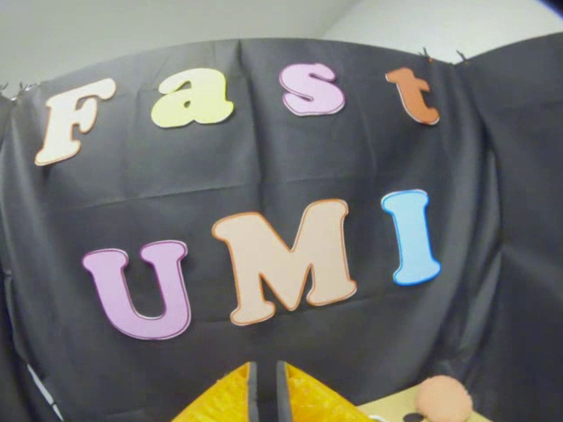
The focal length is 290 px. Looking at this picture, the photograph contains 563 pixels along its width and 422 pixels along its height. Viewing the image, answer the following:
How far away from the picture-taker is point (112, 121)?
2.347 feet

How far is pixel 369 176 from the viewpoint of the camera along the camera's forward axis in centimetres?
81.5

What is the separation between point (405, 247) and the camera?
2.617 feet

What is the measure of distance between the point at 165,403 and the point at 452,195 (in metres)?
1.219

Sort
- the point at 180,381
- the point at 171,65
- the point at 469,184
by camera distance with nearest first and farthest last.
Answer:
the point at 180,381, the point at 171,65, the point at 469,184

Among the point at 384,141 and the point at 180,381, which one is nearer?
the point at 180,381

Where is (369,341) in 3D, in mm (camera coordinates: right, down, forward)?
(268, 429, 738)

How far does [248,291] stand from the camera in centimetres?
70.8

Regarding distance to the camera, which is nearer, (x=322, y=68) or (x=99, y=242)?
(x=99, y=242)

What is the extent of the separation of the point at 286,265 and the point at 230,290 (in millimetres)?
165

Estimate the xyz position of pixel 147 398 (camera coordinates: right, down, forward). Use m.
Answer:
(-0.411, 0.636, 0.624)

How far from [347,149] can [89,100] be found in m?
0.825

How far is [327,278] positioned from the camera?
0.744 metres

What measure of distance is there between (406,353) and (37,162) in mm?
1361

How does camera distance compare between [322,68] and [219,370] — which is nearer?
[219,370]

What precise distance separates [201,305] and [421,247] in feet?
2.205

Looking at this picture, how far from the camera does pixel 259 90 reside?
0.791 metres

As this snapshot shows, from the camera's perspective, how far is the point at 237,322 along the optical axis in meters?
0.696

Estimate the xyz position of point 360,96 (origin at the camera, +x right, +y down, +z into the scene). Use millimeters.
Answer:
(254, -438, 852)

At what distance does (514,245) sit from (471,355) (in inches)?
19.17

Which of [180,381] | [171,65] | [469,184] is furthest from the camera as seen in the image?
[469,184]

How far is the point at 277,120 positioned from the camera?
78.5 centimetres

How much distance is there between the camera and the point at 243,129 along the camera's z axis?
76.6 centimetres
